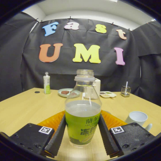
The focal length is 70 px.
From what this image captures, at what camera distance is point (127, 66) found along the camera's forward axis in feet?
2.84

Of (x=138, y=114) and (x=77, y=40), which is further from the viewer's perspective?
(x=77, y=40)

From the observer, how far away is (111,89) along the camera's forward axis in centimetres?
86.3

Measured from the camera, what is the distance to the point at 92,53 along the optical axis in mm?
835

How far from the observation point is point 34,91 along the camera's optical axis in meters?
0.62

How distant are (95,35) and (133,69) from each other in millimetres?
800

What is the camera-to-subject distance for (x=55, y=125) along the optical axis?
81 millimetres

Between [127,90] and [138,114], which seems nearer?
[138,114]

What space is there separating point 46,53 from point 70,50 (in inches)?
12.09

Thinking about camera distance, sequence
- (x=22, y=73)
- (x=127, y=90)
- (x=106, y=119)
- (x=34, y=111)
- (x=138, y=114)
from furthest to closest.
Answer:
(x=22, y=73) > (x=127, y=90) > (x=34, y=111) > (x=138, y=114) > (x=106, y=119)

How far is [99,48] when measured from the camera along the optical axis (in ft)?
2.76

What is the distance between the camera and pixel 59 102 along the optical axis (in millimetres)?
428

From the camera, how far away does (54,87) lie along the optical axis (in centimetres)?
80.7

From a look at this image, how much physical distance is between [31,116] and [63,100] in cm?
28.1

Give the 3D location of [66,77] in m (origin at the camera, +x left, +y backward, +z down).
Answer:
(0.165, -0.812, -0.037)

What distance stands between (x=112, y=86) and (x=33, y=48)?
124.3 cm

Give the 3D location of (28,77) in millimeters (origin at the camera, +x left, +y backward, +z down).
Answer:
(684, -753, -49)
